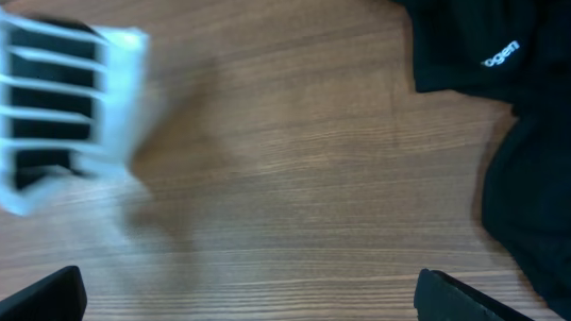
how far to the black garment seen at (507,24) from gripper tips in each direction
[a] 214 mm right, 54 mm down, 245 mm forward [b] 214 mm right, 54 mm up, 245 mm forward [c] 214 mm left, 54 mm down, 245 mm forward [d] 214 mm left, 54 mm up, 245 mm forward
[b] 214 mm right, 54 mm up, 245 mm forward
